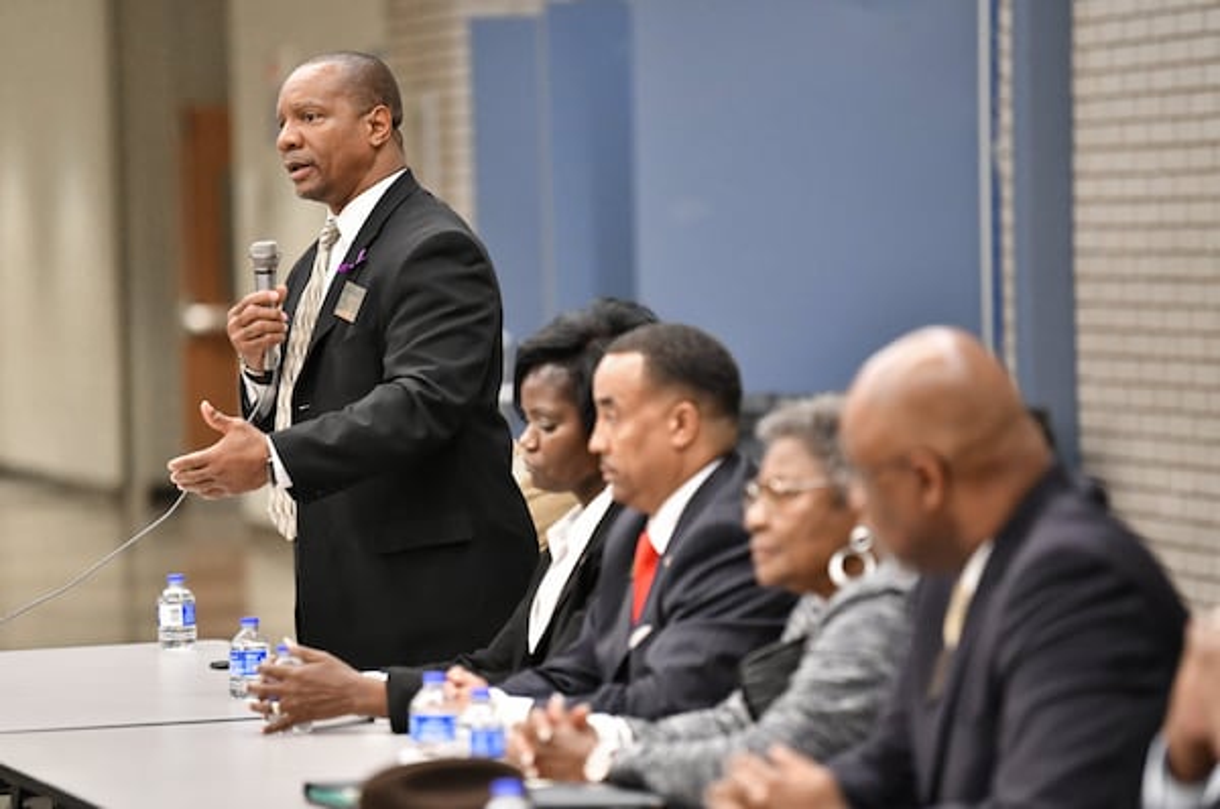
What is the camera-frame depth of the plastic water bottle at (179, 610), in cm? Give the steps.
Opposite edges: (176, 572), (177, 647)
True span parallel to the image plane ≈ 16.6 cm
Span in the image = √((177 - 176)² + (647 - 572)²) = 75 px
Focal length ≈ 4790 px
Distance from the camera = focal length · true span / span in the image = 4790 · 16.6 / 75 = 1060.2 cm
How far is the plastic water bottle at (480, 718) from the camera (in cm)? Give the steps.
Opposite edges: (478, 686), (497, 758)
True span parallel to the image plane ≈ 10.9 cm
Span in the image = √((497 - 478)² + (758 - 686)²) = 74 px
Distance from the camera = focal length · true span / span in the image = 4790 · 10.9 / 74 = 705.6 cm
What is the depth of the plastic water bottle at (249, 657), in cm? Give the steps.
Opposite edges: (253, 616), (241, 698)
True span parallel to the image plane ≈ 15.6 cm
Span in the image = √((253 - 241)² + (698 - 616)²) = 83 px
Distance from the camera = focal length · true span / span in the image = 4790 · 15.6 / 83 = 900.3 cm
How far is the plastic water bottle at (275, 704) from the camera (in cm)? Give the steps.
Opposite edges: (283, 639), (298, 731)
True span parallel to the image plane ≈ 15.8 cm
Span in the image = √((298 - 283)² + (731 - 639)²) = 93 px
Distance from the camera = focal length · true span / span in the image = 4790 · 15.8 / 93 = 813.8 cm
